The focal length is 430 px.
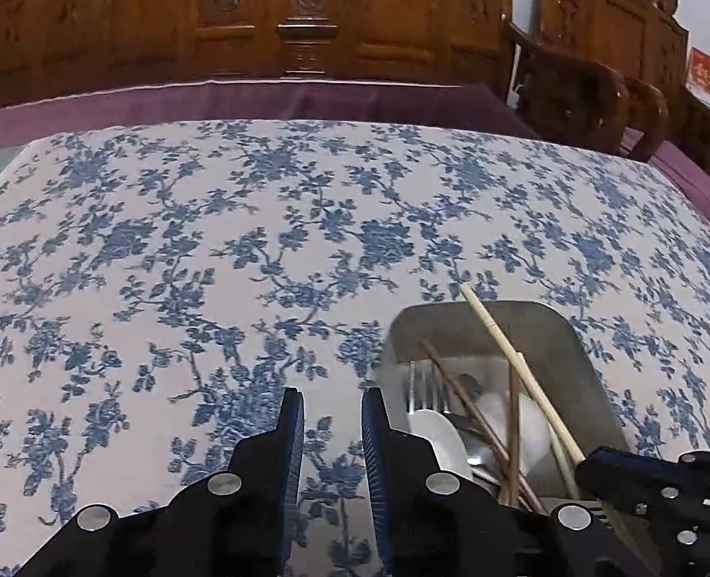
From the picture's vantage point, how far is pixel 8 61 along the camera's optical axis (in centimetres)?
85.7

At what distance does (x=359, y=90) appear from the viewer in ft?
3.241

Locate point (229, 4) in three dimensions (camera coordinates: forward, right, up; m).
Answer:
(0.938, -0.328, 0.766)

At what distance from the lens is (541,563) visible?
0.061 meters

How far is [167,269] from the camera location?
319 mm

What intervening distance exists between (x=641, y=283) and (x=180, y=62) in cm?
115.7

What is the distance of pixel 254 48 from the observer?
39.64 inches

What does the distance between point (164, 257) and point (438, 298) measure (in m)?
0.223

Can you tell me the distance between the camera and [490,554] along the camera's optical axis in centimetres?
5.9

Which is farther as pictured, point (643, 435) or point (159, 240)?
point (159, 240)

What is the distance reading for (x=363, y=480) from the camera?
0.218 meters

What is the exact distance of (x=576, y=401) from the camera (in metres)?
0.235

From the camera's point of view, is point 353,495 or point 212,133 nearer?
point 353,495

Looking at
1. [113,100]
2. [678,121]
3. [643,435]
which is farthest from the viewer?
[678,121]

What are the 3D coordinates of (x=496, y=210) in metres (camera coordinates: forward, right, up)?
(0.434, 0.150, 0.082)

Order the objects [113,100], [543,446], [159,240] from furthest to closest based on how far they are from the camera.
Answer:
[113,100], [159,240], [543,446]

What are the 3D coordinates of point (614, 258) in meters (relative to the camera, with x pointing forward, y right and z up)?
(0.403, 0.280, 0.033)

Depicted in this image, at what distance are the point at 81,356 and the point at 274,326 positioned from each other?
0.139m

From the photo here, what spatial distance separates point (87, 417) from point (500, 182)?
0.477 meters

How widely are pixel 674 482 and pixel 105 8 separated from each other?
1.407 m

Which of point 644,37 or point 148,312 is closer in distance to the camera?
point 148,312

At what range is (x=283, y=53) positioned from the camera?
102.5cm

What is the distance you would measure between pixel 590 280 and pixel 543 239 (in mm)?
66
